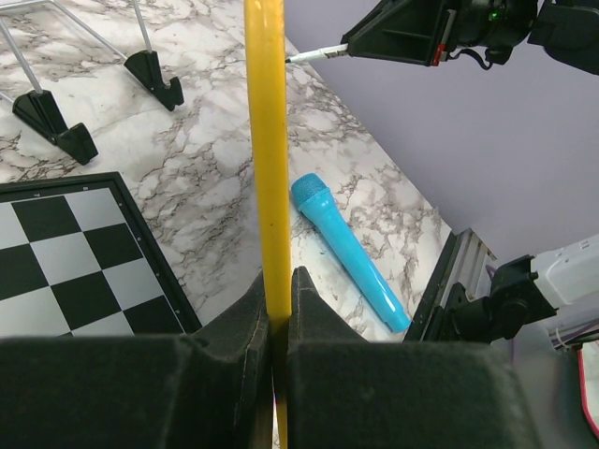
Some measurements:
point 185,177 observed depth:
407 millimeters
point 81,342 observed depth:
35 millimeters
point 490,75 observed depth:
664 millimeters
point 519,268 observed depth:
504 millimeters
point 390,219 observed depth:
635 millimeters
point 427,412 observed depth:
30 millimeters
